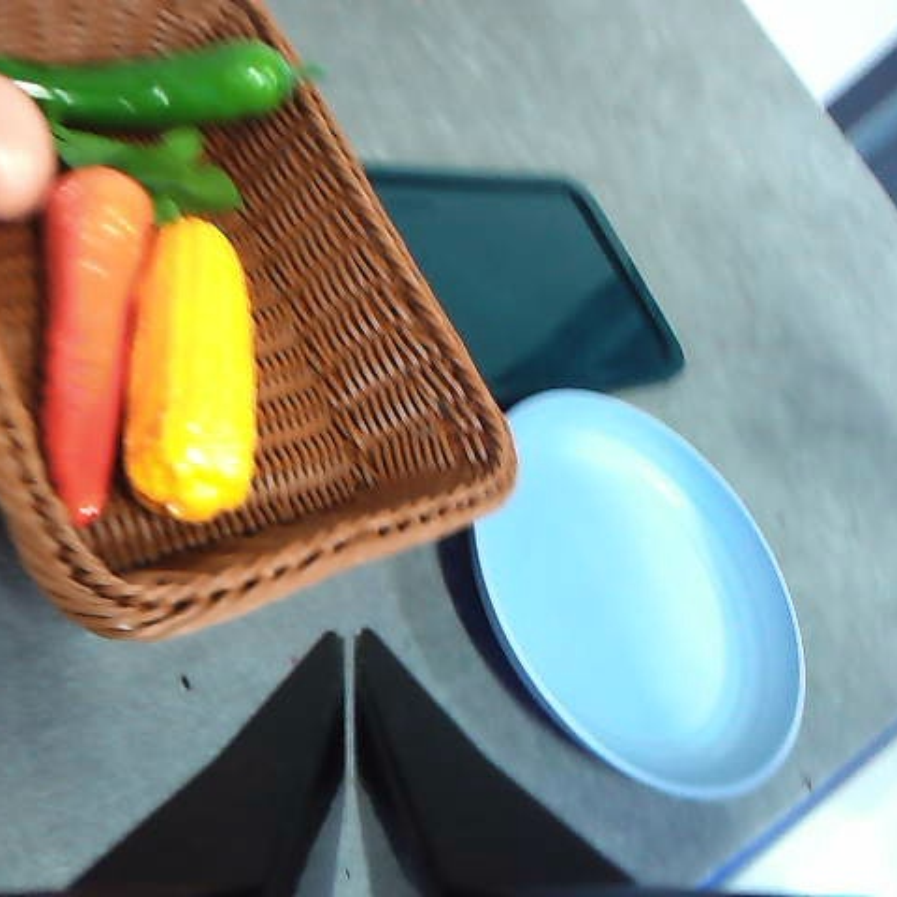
Between the corn and the green pepper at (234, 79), the one farther from the gripper's fingertips is the green pepper.
Looking at the image, the green pepper is positioned relative to the plate at (641, 615) in this vertical direction: up.
In the image, the sideways direction away from the plate at (641, 615) for the gripper is left.
